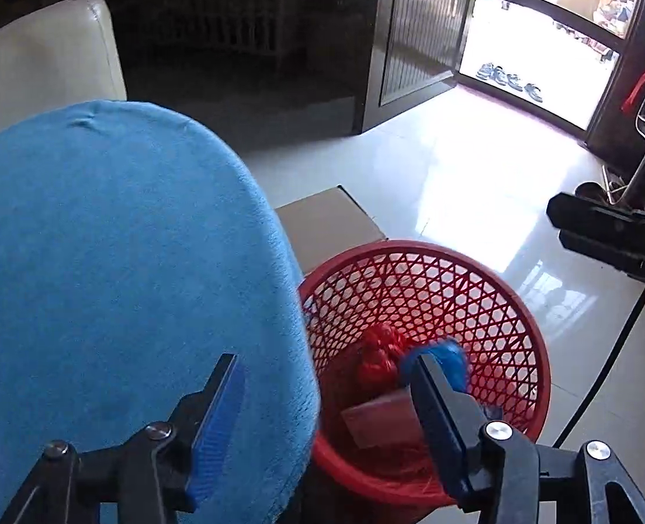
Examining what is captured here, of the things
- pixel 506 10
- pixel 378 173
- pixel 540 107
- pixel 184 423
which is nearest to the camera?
pixel 184 423

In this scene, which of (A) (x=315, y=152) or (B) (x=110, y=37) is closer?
(B) (x=110, y=37)

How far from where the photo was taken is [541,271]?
104.3 cm

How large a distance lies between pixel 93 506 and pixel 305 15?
6.626ft

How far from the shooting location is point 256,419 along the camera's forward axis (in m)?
0.178

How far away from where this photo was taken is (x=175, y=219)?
26.7 centimetres

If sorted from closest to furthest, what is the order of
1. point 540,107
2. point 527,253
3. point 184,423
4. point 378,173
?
point 184,423 < point 527,253 < point 378,173 < point 540,107

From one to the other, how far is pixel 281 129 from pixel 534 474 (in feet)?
5.113

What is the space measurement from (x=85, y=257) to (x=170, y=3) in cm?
221.4

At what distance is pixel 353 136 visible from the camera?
1458 millimetres

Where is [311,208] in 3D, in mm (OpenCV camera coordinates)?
(-17, -77, 520)

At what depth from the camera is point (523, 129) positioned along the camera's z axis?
1.689m

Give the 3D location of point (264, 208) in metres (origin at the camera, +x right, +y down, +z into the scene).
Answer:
(-0.045, -0.042, 0.277)

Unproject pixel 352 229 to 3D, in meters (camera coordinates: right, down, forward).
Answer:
(0.042, -0.045, 0.505)

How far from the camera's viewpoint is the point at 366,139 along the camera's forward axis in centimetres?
144.9

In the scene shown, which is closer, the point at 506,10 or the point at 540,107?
the point at 506,10

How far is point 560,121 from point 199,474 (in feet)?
8.103

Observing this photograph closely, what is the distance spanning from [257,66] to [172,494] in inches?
87.69

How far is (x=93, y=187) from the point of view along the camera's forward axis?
29.3 cm

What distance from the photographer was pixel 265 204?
282 mm

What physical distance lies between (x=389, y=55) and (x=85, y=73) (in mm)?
1126

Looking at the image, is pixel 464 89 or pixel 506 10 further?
pixel 464 89

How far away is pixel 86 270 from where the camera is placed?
233mm
